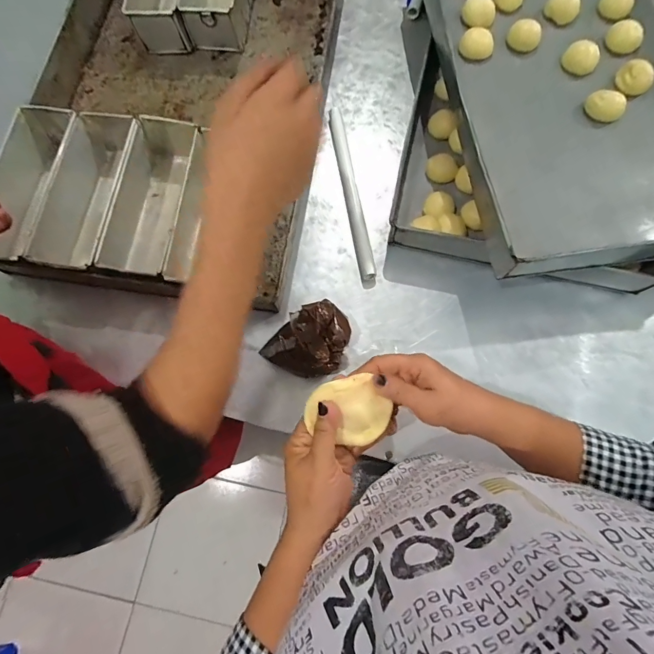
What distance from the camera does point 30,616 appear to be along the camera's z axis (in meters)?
1.200

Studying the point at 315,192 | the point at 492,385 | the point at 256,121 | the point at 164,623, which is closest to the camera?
the point at 256,121

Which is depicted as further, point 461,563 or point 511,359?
point 511,359

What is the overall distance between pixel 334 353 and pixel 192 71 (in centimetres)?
54.5

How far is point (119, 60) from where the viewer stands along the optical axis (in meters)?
0.648

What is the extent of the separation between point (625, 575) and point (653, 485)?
22.0cm

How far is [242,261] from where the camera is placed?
0.925ft

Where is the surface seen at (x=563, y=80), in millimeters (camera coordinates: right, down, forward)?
(343, -358, 546)

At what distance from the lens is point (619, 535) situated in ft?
0.673

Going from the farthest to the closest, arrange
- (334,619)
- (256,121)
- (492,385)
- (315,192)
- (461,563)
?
(315,192) → (492,385) → (256,121) → (334,619) → (461,563)

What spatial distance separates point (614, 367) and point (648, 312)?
0.096 meters

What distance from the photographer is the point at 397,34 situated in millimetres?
665

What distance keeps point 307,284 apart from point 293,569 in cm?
35.0

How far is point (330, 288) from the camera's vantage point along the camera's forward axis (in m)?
0.535

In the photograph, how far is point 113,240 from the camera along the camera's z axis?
55.5cm

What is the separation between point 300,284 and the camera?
543mm

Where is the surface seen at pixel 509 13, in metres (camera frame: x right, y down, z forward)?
(0.283, -0.486, 0.583)

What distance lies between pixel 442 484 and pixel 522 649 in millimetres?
139

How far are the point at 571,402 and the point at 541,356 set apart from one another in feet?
0.226

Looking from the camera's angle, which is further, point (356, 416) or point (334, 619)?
point (356, 416)

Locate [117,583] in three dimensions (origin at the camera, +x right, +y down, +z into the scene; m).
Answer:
(-0.675, 0.826, 1.212)

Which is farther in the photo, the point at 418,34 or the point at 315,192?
the point at 418,34

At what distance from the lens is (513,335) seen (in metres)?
0.513
